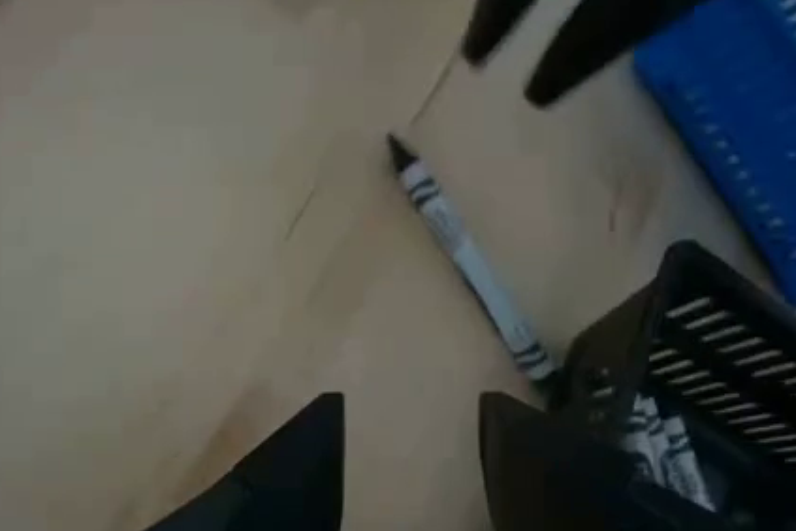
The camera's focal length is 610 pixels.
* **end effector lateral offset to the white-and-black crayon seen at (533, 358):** Right by 42 millimeters.
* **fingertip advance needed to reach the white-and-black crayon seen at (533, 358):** 81 millimeters.
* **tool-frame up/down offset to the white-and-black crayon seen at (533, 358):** Down by 22 millimeters.
